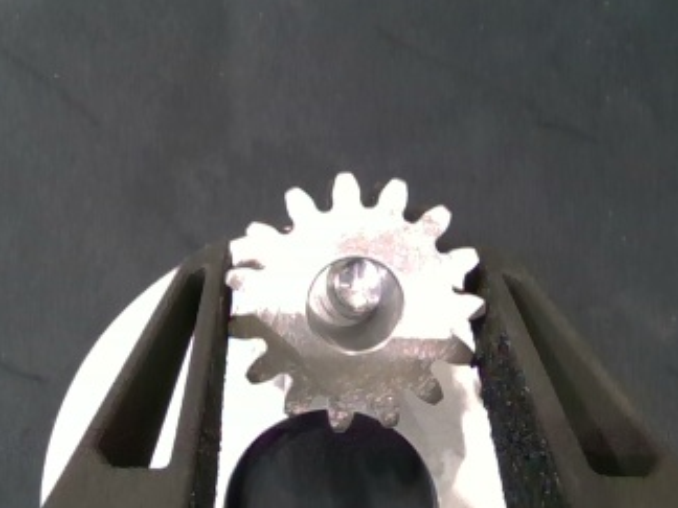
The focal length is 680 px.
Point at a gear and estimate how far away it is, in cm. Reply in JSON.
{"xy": [354, 302], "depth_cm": 10.9}
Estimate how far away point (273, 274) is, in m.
0.106
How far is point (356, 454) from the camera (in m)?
0.166
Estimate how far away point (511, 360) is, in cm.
9.7
